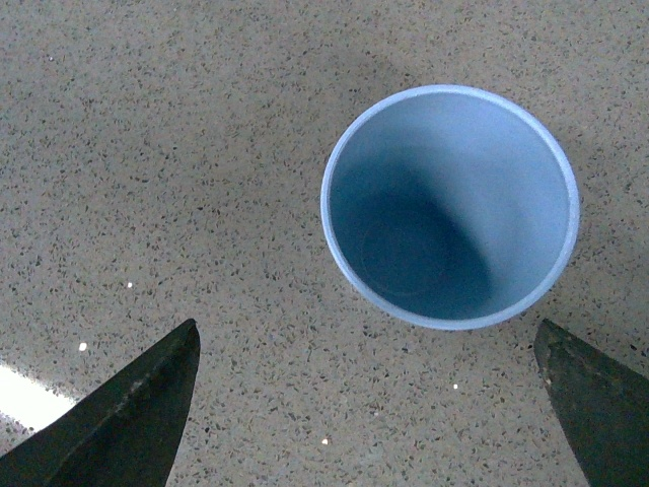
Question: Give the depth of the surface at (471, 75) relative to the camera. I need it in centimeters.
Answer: ~24.4 centimeters.

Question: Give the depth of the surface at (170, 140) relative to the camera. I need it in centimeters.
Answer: ~24.1 centimeters.

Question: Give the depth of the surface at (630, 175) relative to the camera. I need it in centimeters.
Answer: ~22.4 centimeters.

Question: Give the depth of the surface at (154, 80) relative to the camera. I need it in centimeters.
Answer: ~25.2 centimeters.

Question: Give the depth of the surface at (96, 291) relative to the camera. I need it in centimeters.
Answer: ~22.4 centimeters.

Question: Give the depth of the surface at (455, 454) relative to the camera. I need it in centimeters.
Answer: ~19.8 centimeters.

